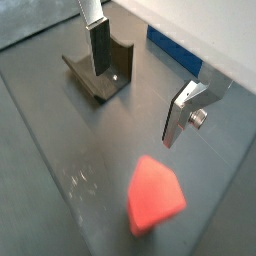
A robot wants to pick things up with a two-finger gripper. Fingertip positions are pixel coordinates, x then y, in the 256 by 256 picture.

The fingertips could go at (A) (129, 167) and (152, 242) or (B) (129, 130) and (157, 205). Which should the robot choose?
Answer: A

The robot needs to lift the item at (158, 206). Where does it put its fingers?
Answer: [[124, 177], [183, 226]]

